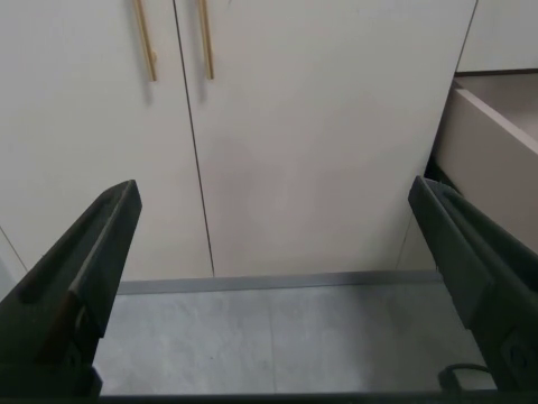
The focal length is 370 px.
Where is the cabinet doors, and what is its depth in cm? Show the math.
Position in the image: (318, 134)
Edges: (195, 138), (433, 138)
Apparent span = 433 - 195 = 238 px
Actual span ~ 40.6 cm
Depth = focal length * actual span / apparent span = 370 * 40.6 / 238 = 63.1 cm
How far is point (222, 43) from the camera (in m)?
0.522
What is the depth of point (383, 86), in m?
0.568
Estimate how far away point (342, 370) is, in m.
0.763
